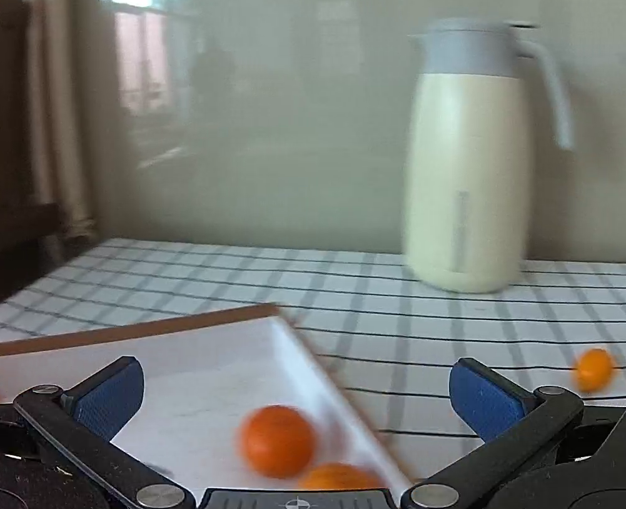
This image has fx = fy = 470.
* **straight-line distance the small orange kumquat at 594,369 to the spot at pixel 468,99:** 0.262 m.
* **lens-to-small orange kumquat at 594,369 distance:** 0.282 m.
* **the spot at pixel 110,356 distance from viewpoint:** 0.307 m.
* **the spot at pixel 609,285 depth:** 0.454 m.
